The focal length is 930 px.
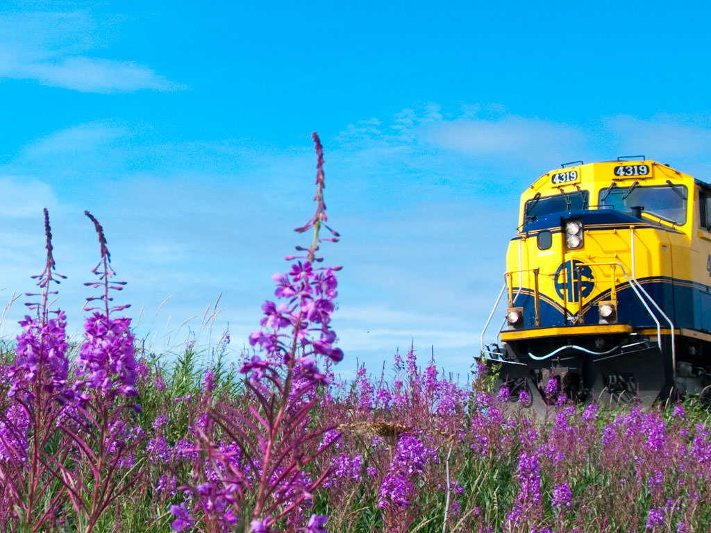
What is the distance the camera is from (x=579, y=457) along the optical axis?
7.32 m

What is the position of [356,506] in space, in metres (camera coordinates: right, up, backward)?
(0.00, -1.29, -5.04)

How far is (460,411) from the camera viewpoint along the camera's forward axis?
6963 millimetres

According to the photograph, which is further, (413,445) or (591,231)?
(591,231)

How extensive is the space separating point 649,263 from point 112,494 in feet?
37.5

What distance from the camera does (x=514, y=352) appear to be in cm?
1359

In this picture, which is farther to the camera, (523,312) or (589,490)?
(523,312)

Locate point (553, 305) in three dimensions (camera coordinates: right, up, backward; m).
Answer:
(2.72, -0.54, -13.45)

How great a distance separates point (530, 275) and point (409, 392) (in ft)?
20.1

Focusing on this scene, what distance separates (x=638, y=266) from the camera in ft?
42.2

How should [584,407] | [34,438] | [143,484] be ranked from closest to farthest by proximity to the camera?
[34,438]
[143,484]
[584,407]

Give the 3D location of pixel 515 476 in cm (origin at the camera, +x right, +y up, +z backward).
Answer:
(95, -127, -579)

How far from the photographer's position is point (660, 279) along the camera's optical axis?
42.1ft

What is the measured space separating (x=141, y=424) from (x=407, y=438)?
7.52ft

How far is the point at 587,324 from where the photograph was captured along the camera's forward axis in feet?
43.1

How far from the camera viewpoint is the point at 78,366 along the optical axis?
2110 millimetres

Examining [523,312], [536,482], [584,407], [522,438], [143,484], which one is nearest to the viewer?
[143,484]

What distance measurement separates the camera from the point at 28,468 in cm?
256

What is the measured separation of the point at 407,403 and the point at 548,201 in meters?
7.13

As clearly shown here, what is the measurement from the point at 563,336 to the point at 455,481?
27.3 feet

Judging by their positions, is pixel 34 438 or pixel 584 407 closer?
pixel 34 438

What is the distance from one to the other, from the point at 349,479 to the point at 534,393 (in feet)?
28.3

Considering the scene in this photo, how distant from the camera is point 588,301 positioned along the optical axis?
43.2 ft
